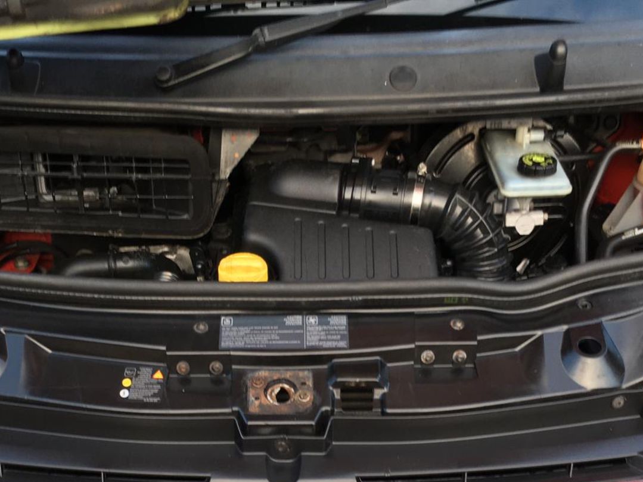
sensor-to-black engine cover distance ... 1.98 metres.
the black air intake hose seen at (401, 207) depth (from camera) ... 1.99 metres.
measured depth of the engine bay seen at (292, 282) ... 1.84 metres.
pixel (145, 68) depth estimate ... 1.96 metres.
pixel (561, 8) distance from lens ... 2.02 metres.
